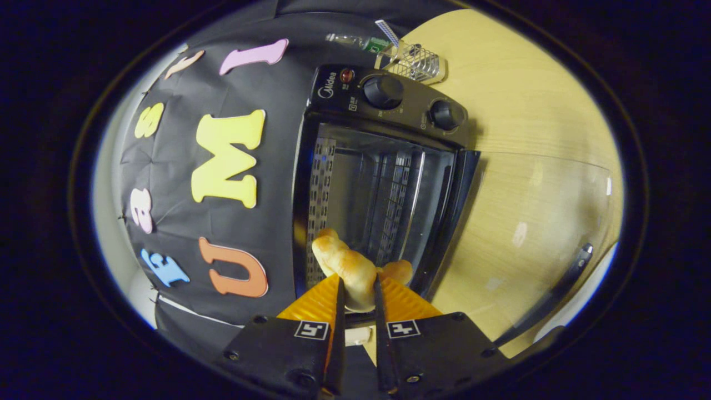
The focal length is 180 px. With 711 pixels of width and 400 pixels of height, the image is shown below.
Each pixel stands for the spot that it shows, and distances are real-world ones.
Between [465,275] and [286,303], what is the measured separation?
2.266 ft

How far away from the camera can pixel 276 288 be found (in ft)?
1.892

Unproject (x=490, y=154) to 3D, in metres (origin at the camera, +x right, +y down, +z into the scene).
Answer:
(0.174, -0.075, 0.174)

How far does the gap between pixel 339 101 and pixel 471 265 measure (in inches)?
10.32

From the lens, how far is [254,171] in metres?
0.498

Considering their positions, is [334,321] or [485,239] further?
[485,239]

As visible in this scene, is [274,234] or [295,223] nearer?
[295,223]

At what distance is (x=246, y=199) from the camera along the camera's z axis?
0.515 meters

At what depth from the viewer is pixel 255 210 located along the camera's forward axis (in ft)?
1.736

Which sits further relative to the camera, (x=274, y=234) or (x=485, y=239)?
(x=274, y=234)

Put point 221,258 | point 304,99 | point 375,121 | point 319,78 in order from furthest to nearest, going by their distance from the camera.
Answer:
point 221,258 > point 304,99 > point 375,121 > point 319,78

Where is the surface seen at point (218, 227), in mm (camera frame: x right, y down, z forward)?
(-511, 96, 502)

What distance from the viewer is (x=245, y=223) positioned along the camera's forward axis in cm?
52.9

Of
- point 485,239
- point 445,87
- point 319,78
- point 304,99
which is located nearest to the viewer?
point 319,78

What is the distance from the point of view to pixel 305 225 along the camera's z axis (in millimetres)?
141

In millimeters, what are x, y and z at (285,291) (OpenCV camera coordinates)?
(-284, 392, 587)

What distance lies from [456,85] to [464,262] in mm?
326

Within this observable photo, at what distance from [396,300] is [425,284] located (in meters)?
0.163

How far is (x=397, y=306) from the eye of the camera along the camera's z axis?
83mm

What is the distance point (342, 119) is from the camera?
0.403ft

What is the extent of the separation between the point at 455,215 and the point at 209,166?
0.705m

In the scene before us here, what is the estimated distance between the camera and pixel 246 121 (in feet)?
1.434

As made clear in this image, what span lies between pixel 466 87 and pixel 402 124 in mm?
198
